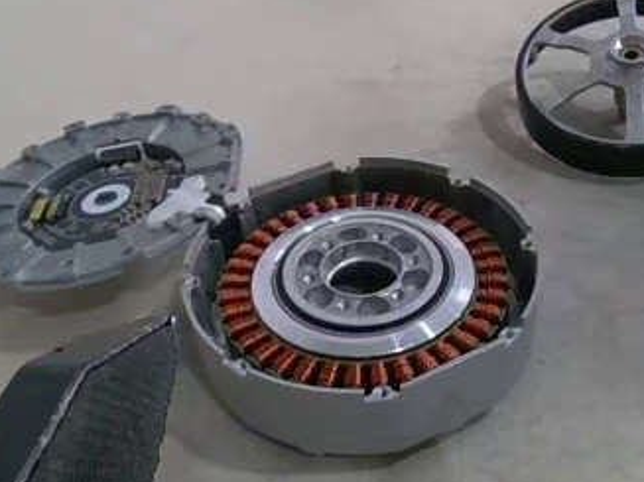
Less than 400 millimeters between the lens and the point at (197, 235)?
A: Yes
B: No
Answer: A: Yes
What distance separates the point at (300, 382) from the camera?
A: 179 millimeters
B: 287 millimeters
Answer: A: 179 millimeters
Range to the point at (148, 205)?
A: 163 millimeters
B: 113 millimeters
C: 236 millimeters
Answer: C: 236 millimeters
The point at (621, 170) and the point at (209, 392): which is further from the camera?
A: the point at (209, 392)
B: the point at (621, 170)
Answer: B: the point at (621, 170)
is the point at (213, 156) behind the point at (426, 303) depth-wise
A: Yes
B: No
Answer: A: Yes
Please give distance of the point at (621, 170) from the point at (209, 392).
A: 156 millimeters
B: 83 millimeters
Answer: A: 156 millimeters
